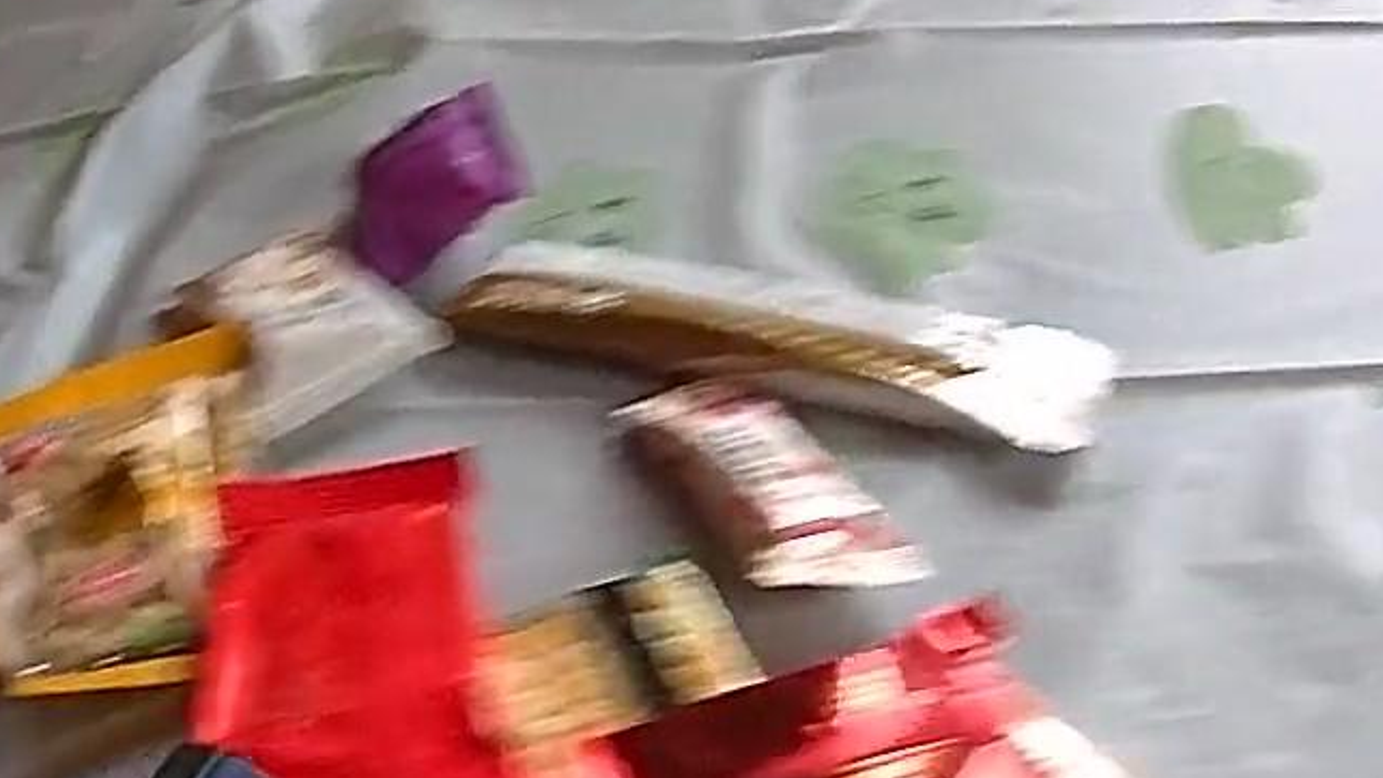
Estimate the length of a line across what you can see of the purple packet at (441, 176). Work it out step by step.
True size: about 5.7 cm
Edges: (352, 249), (505, 124)
Size in the image = sqrt((505 - 352)^2 + (249 - 124)^2) = 198 px
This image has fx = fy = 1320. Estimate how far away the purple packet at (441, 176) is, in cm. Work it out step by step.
Distance from the camera = focal length * true size / size in the image = 1320 * 5.7 / 198 = 38.0 cm
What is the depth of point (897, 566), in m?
0.274
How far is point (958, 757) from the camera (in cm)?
21.4
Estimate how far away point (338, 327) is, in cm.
32.7
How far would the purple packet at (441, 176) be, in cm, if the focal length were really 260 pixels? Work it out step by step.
Distance from the camera = focal length * true size / size in the image = 260 * 5.7 / 198 = 7.5 cm
